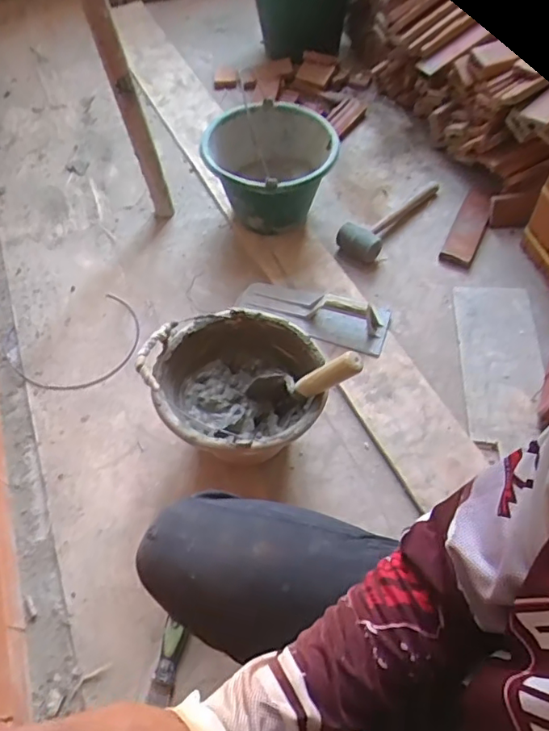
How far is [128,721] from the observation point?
13.04 inches

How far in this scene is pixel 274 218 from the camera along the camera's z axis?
3.516ft

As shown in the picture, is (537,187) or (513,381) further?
(537,187)

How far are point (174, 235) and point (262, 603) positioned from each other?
854mm

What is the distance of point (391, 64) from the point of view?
132.4 centimetres

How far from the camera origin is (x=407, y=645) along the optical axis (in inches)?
15.87

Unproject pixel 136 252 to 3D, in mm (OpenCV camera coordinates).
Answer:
(-290, -237, 1126)

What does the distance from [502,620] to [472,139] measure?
109.9 cm

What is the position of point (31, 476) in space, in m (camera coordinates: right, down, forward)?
(-0.410, 0.187, 0.902)

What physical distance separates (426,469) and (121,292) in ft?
2.22

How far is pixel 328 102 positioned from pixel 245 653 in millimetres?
1315

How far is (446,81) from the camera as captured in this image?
120.7 centimetres

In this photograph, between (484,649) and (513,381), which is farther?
(513,381)

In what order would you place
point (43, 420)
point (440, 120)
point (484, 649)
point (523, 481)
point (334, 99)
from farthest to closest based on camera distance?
point (334, 99)
point (440, 120)
point (43, 420)
point (484, 649)
point (523, 481)

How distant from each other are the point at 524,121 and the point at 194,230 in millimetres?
697

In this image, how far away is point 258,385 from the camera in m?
0.83

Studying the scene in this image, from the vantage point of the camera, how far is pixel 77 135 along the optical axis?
134.3cm

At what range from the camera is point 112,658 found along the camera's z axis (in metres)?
0.75

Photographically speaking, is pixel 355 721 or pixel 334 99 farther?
pixel 334 99

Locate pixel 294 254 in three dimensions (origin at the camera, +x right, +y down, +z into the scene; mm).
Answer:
(41, -230, 1108)

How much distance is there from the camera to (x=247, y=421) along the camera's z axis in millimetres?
840

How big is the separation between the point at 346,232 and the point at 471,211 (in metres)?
0.29

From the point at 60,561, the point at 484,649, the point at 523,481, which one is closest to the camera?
the point at 523,481
